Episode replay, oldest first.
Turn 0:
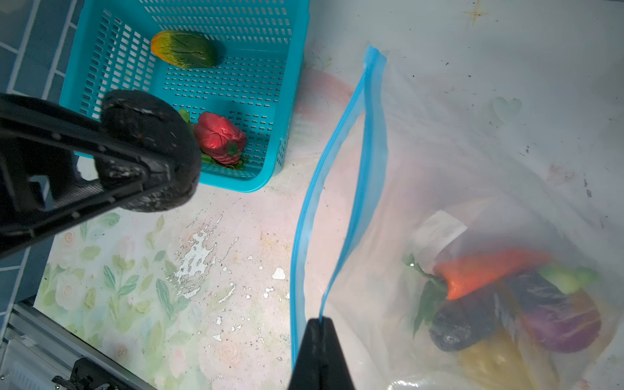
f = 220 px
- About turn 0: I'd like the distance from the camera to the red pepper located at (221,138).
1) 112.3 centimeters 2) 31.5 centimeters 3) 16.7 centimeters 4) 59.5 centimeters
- 2) 31.5 centimeters
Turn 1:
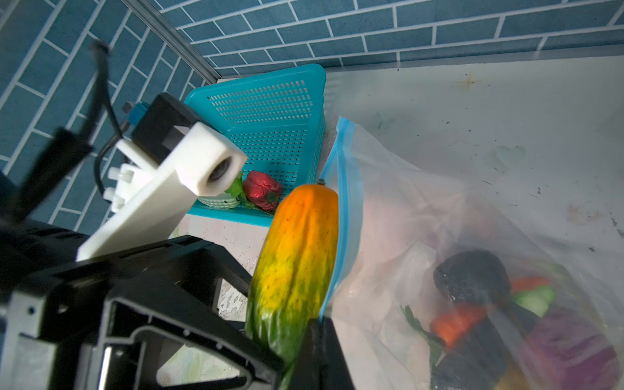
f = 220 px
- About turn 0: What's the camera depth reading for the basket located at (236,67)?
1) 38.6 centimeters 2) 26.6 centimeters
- 1) 38.6 centimeters
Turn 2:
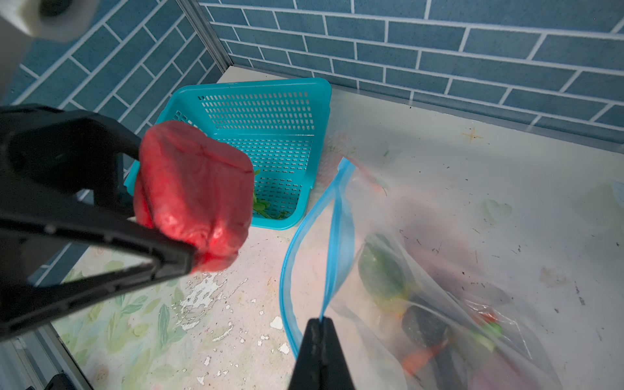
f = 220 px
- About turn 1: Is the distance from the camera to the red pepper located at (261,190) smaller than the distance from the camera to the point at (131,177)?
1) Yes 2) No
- 2) No
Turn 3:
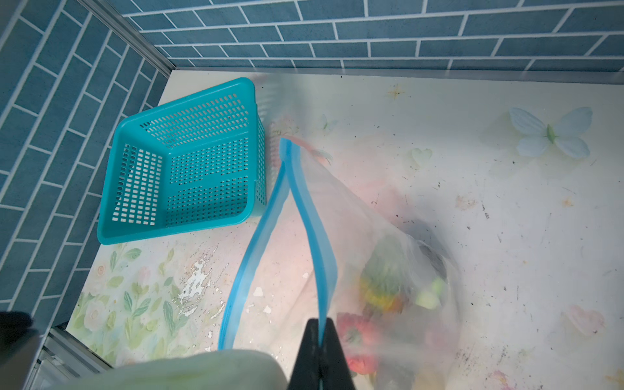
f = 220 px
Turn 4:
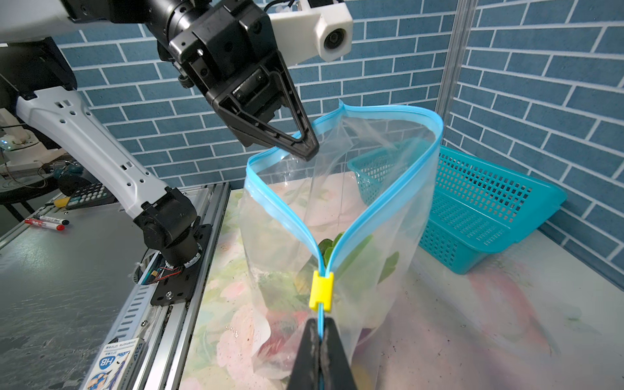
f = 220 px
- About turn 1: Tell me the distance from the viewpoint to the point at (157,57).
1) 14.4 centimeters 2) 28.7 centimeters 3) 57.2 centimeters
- 3) 57.2 centimeters
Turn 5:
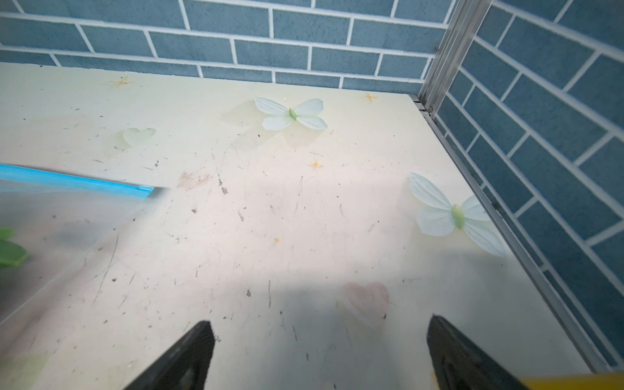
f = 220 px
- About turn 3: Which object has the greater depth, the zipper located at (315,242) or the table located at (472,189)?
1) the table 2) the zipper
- 1) the table
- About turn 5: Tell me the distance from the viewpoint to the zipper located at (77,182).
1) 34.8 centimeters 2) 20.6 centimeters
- 2) 20.6 centimeters
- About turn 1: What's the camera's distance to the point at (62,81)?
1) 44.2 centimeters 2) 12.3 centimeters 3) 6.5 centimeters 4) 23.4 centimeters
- 1) 44.2 centimeters
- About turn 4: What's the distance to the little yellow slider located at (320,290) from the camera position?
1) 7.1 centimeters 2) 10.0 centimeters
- 2) 10.0 centimeters
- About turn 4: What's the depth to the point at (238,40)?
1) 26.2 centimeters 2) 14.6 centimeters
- 2) 14.6 centimeters
